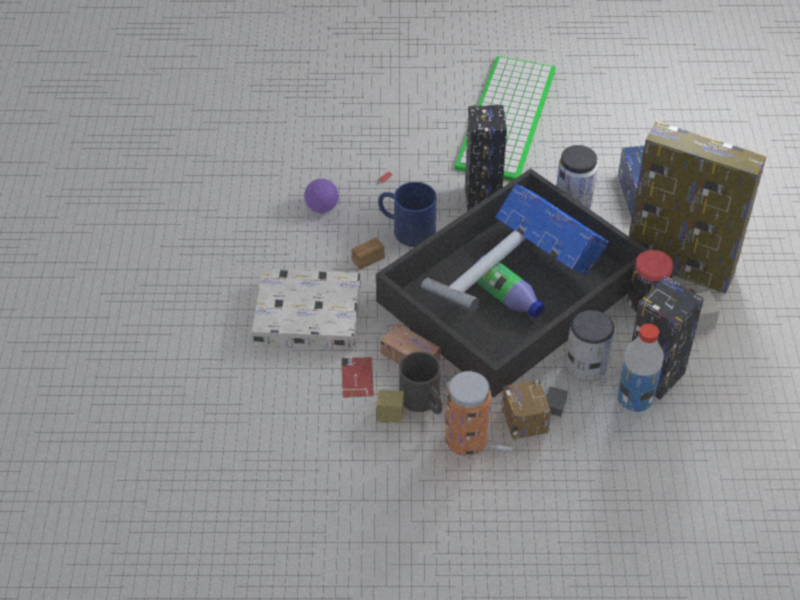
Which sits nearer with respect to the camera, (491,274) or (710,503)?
(710,503)

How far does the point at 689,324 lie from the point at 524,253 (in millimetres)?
423

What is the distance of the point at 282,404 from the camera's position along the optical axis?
7.653 feet

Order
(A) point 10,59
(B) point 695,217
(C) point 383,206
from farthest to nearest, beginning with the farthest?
1. (A) point 10,59
2. (C) point 383,206
3. (B) point 695,217

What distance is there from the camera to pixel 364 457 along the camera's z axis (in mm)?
2260

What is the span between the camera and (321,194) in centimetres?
258.5

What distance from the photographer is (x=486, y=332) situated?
7.981ft

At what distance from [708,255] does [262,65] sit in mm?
1063

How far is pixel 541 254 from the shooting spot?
255.7 centimetres

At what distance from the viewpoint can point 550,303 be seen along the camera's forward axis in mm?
2477

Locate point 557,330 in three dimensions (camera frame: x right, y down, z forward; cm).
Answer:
(27.3, 5.3, 236.8)

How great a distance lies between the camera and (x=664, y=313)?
2.202 m

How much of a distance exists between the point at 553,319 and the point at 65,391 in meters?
0.867

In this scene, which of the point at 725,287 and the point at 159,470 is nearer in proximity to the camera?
the point at 159,470

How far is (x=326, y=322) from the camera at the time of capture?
7.875 ft

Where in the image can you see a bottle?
(640, 373)

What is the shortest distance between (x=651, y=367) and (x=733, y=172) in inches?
14.37

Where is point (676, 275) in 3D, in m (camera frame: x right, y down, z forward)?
(0.511, -0.045, 2.520)
